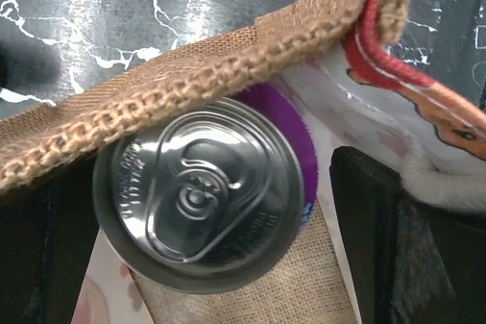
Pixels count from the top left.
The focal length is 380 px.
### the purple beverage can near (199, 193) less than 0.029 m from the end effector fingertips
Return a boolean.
False

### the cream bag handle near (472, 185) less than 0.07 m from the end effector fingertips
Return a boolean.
False

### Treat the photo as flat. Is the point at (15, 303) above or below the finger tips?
Below

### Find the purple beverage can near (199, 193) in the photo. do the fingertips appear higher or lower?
Higher

